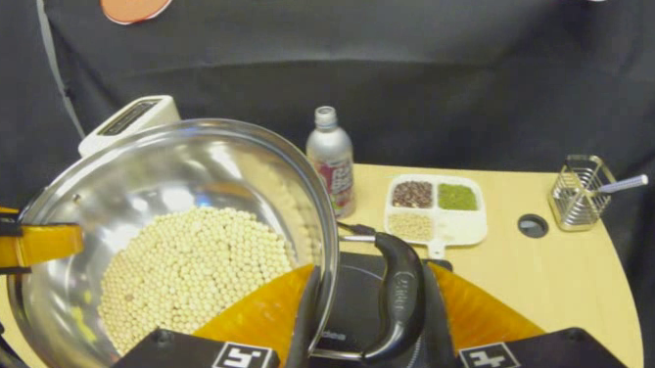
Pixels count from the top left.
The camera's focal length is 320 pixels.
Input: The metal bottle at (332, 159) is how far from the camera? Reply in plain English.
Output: The estimated depth of the metal bottle at (332, 159) from the camera is 42.6 cm.
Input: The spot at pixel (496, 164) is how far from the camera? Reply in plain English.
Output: The estimated depth of the spot at pixel (496, 164) from the camera is 65.9 cm.
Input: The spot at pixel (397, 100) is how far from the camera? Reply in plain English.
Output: The estimated depth of the spot at pixel (397, 100) from the camera is 62.0 cm.
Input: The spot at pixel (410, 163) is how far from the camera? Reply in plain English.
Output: The estimated depth of the spot at pixel (410, 163) from the camera is 72.0 cm.
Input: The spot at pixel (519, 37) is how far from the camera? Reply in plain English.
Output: The estimated depth of the spot at pixel (519, 37) from the camera is 45.1 cm.
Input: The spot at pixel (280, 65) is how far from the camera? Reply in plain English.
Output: The estimated depth of the spot at pixel (280, 65) from the camera is 62.3 cm.
